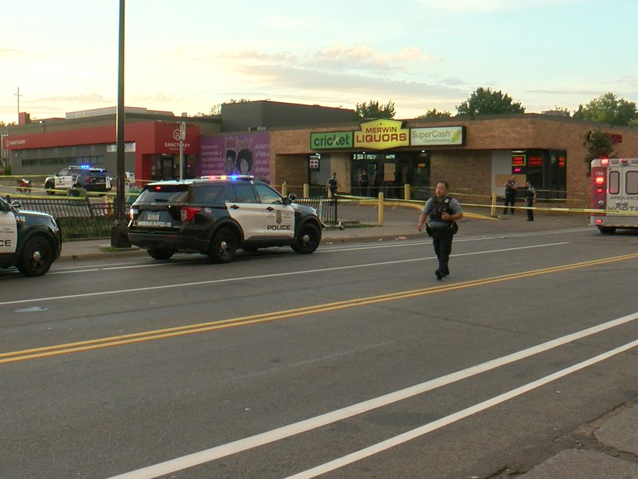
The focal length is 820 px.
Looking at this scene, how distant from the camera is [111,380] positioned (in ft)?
23.9

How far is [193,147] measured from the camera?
5457 cm

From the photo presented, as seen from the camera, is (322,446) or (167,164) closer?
(322,446)

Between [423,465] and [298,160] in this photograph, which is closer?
[423,465]

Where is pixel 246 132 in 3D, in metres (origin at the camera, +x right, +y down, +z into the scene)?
(-4.65, -6.85, 52.68)

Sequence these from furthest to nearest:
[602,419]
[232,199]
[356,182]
[356,182] > [232,199] > [602,419]

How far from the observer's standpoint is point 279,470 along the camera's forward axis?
513 cm

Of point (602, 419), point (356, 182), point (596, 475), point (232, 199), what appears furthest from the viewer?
point (356, 182)

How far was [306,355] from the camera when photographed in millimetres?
8414

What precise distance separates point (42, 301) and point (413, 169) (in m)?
34.9

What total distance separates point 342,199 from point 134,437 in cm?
3331

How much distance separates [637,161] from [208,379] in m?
23.4

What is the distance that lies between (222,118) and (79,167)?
16892mm

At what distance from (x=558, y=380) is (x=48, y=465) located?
4.55 meters

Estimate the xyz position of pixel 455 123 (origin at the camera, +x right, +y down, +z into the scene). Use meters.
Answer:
(6.77, -5.74, 40.89)

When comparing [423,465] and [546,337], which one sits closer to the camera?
[423,465]

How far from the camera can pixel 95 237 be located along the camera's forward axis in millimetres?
22453

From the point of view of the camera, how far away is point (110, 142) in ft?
192

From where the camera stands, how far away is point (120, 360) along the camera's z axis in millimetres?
8042

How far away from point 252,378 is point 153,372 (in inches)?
36.9

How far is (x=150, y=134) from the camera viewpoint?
5244 centimetres

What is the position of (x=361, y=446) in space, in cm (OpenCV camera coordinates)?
(29, 141, 563)

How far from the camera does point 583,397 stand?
7006 mm
